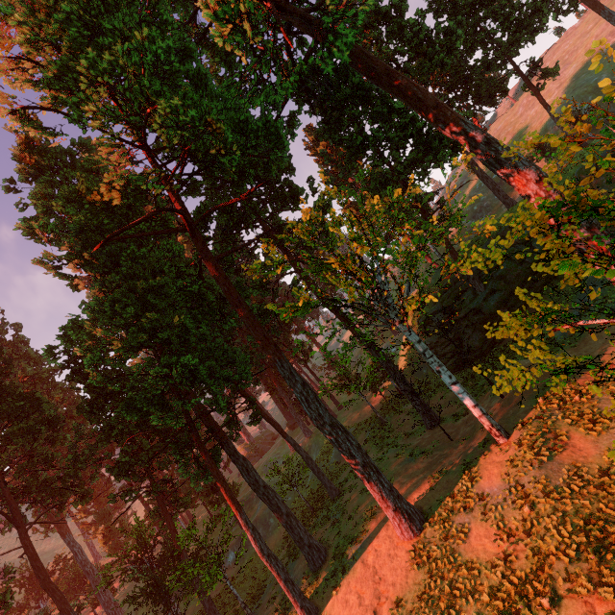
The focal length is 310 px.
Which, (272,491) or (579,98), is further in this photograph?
(579,98)

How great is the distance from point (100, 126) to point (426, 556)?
982 inches

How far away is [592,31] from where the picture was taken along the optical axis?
49.4m

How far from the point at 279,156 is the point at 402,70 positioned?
25379 mm

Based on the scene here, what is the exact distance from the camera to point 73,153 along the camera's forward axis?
79.1ft

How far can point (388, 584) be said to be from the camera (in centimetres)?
1363

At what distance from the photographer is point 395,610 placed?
12.3 metres

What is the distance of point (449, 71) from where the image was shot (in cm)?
3775

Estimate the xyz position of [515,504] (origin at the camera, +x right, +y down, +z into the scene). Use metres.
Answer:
(8.39, 7.97, 12.41)

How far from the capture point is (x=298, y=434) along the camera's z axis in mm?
50188

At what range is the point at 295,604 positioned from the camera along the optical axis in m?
15.4

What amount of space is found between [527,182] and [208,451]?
22.1m

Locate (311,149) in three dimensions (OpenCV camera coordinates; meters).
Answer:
(0.67, -24.64, 47.94)

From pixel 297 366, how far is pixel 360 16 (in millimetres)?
57487

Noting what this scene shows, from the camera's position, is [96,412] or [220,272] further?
[96,412]

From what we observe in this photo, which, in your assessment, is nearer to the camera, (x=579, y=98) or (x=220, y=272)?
(x=220, y=272)

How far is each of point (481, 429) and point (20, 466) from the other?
33192 mm

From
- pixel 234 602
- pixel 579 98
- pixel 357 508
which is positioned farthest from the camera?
pixel 579 98

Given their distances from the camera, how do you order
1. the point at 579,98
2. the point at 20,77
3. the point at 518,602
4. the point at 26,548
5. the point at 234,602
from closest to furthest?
the point at 518,602 → the point at 20,77 → the point at 26,548 → the point at 234,602 → the point at 579,98

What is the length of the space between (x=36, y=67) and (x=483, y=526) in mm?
33242

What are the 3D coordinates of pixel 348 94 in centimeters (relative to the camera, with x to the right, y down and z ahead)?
(307, -1601, 2312)

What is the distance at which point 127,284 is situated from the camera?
17281mm

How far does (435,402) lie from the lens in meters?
25.9
